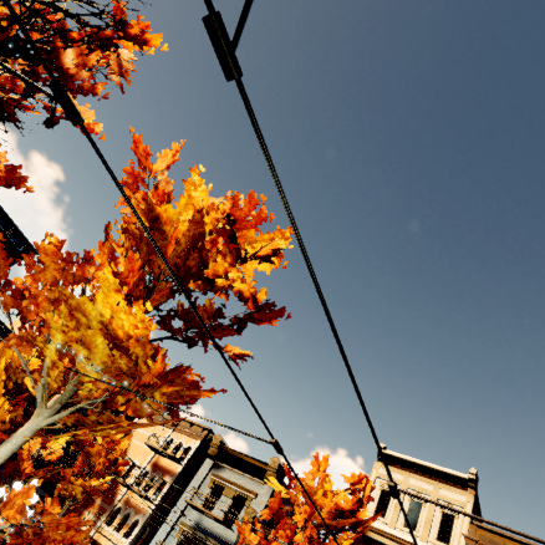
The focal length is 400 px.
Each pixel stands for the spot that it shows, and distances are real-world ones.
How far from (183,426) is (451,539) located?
63.4 feet

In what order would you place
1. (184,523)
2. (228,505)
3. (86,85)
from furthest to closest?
(184,523) > (228,505) > (86,85)

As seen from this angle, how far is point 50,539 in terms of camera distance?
23.8 ft

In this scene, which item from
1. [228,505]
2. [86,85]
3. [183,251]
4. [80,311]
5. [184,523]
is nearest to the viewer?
[86,85]

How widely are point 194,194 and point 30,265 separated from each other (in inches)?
114

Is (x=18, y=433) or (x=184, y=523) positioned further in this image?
(x=184, y=523)

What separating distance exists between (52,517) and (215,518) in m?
18.7

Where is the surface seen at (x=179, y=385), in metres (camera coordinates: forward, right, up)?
(8.34, -1.84, -2.26)

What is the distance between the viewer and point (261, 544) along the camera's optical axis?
1926 centimetres

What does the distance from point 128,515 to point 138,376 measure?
25.3 metres

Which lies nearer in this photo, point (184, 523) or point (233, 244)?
point (233, 244)

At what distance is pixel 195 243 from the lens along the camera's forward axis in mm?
7290

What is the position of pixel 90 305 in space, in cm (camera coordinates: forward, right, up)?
(660, -286, -50)

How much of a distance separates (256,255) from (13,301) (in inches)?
180

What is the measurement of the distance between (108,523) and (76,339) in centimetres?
2594

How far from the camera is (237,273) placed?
9939 millimetres

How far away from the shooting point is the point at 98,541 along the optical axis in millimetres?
25932

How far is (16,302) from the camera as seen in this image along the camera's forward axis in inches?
272

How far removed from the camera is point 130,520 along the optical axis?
2621 cm

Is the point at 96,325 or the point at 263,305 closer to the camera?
the point at 96,325

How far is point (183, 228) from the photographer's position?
788 centimetres

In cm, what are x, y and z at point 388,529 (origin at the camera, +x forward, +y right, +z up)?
(1981, 585, -1269)

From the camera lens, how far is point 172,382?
8178 millimetres
